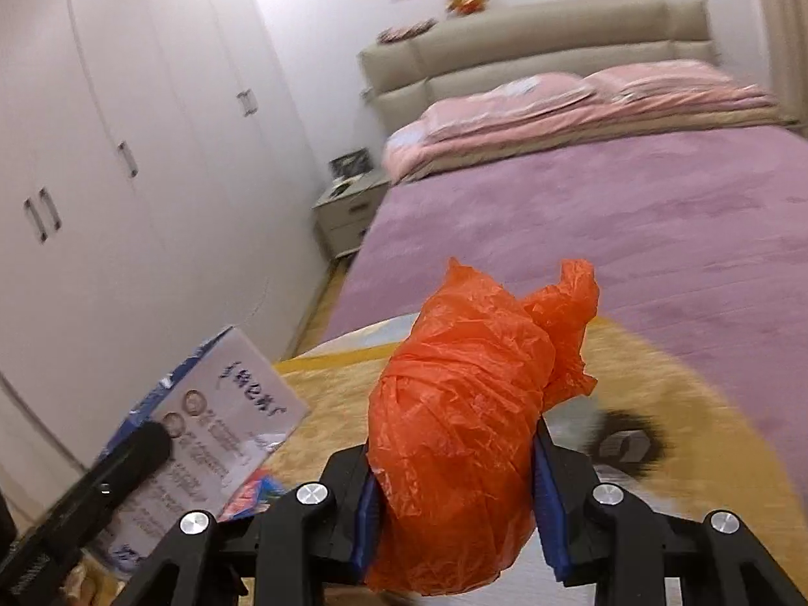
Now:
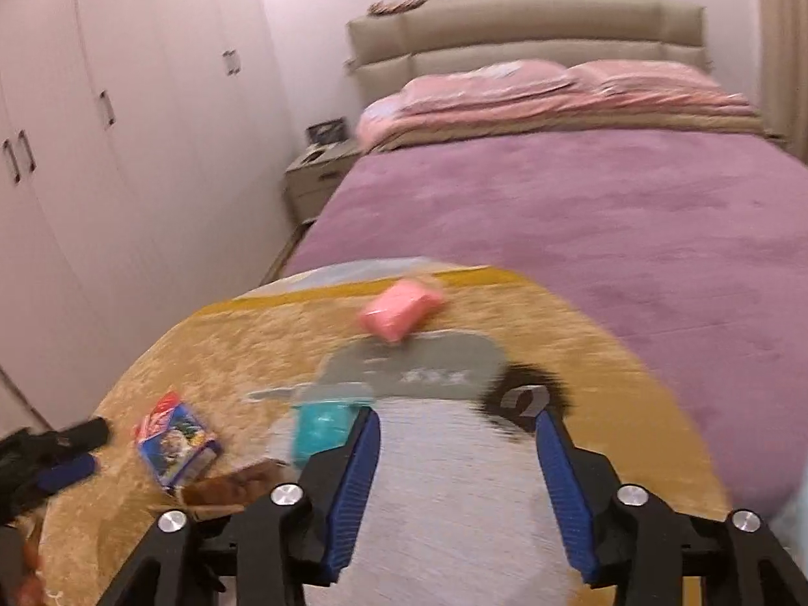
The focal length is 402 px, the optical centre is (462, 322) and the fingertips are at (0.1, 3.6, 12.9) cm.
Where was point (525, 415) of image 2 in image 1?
[624, 460]
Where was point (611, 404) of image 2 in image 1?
[704, 441]
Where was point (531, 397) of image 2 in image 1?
[629, 443]
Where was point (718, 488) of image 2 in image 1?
[802, 511]
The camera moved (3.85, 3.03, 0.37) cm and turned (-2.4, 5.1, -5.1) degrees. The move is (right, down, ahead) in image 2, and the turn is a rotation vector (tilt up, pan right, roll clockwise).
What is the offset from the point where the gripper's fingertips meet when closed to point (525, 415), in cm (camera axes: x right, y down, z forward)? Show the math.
Match in image 1: (624, 460)
Lens distortion: too large to triangulate
Depth ≈ 23.4 cm
Right of the camera ≈ 3.8 cm
Down from the camera ≈ 5.6 cm
Offset = (right, down, depth) - fingertips = (3.8, 5.6, 23.4) - (0.1, 3.6, 12.9) = (3.7, 2.0, 10.5) cm
If I closed now, would that point be between the fingertips? no
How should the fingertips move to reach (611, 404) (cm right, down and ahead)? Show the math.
Match in image 1: (704, 441)
Lens distortion: too large to triangulate
Depth ≈ 22.7 cm
Right of the camera ≈ 9.0 cm
Down from the camera ≈ 5.0 cm
Offset = (right, down, depth) - fingertips = (9.0, 5.0, 22.7) - (0.1, 3.6, 12.9) = (8.9, 1.4, 9.8) cm
If I closed now, would that point be between the fingertips? no
